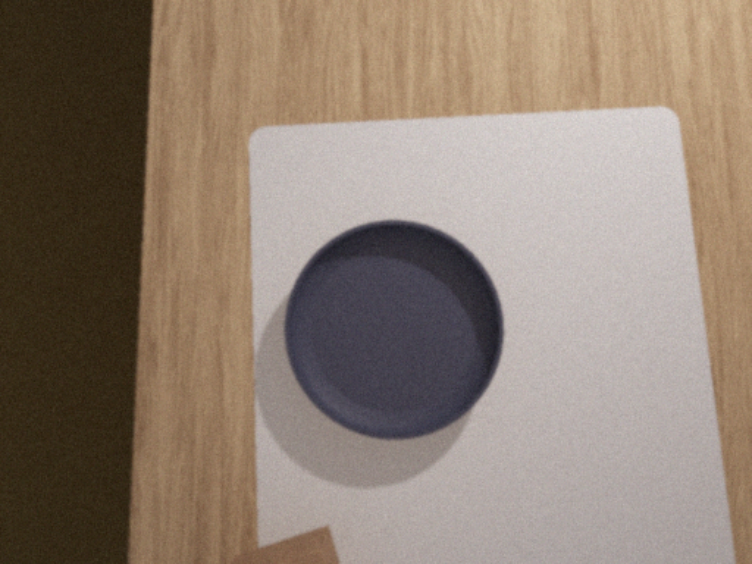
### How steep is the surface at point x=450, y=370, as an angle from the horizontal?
0°.

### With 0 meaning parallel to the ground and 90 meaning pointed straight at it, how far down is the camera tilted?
82°.

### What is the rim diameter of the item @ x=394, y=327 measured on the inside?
16 cm.

